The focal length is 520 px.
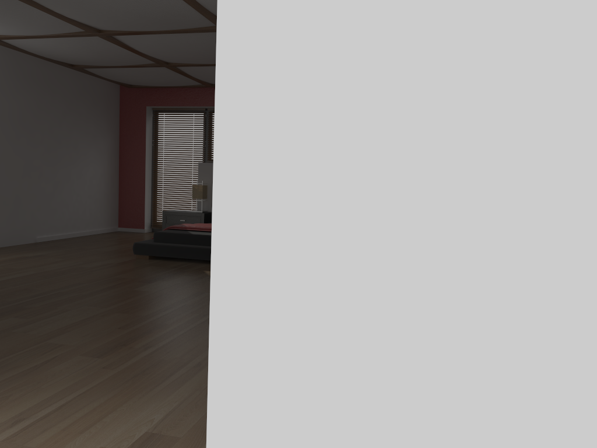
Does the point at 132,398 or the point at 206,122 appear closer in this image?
the point at 132,398

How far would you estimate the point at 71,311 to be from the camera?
3547 millimetres

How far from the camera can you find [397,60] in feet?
4.38

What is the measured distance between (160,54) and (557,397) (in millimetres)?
5658

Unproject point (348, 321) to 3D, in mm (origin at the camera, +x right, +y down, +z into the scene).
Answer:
(138, 267, 1413)

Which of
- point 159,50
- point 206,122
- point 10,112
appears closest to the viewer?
point 159,50

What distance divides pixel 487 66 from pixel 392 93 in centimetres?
24

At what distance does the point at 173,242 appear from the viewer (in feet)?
19.5

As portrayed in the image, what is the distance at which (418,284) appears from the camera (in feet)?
4.47

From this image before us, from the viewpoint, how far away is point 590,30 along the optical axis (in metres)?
1.22

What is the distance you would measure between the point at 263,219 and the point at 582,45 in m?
0.91

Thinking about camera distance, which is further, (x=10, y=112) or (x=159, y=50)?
(x=10, y=112)

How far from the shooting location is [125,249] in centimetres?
660

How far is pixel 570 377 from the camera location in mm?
1286

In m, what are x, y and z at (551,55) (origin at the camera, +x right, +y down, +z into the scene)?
(0.61, -0.41, 1.25)

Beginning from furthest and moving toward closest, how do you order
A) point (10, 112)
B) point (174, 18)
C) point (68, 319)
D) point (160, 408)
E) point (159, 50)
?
1. point (10, 112)
2. point (159, 50)
3. point (174, 18)
4. point (68, 319)
5. point (160, 408)

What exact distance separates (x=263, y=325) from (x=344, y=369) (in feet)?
0.85

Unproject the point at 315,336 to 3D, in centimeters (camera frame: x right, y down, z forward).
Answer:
(5, 31, 144)

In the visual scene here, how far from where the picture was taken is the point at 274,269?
1457mm

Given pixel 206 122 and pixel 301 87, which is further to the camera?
pixel 206 122

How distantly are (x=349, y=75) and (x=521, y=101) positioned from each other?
435 millimetres

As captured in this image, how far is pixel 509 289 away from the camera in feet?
4.29

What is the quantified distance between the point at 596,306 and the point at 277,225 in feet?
2.73
